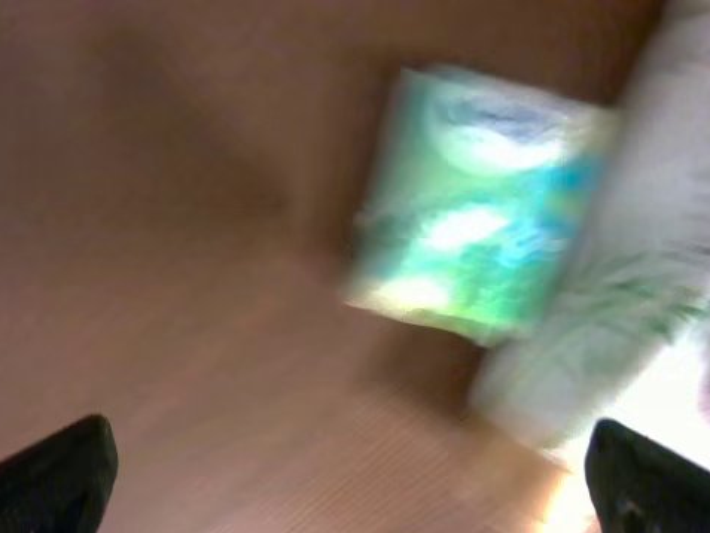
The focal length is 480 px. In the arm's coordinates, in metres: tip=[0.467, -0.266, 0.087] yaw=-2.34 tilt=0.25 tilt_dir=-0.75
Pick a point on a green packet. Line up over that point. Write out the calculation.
Green packet: at (493, 146)
Spot straight below the gripper: (350, 315)
Offset right in the picture ≈ 0.042 m
Offset up in the picture ≈ 0.060 m
Picture right, in the arm's axes = (cos(yaw), sin(yaw)) = (cos(-2.34), sin(-2.34)) = (-0.696, -0.718)
Picture up, in the arm's axes = (-sin(yaw), cos(yaw)) = (0.718, -0.696)
Move = offset right × picture right + offset up × picture up = 0.042 × (-0.696, -0.718) + 0.060 × (0.718, -0.696) = (0.014, -0.072) m
New position = tip + move = (0.467, -0.266) + (0.014, -0.072) = (0.481, -0.338) m
Length of the move = √(0.014² + (-0.072)²) = 0.073 m
Lined up already (within 0.02 m)? 0.073 ≥ 0.02, so no
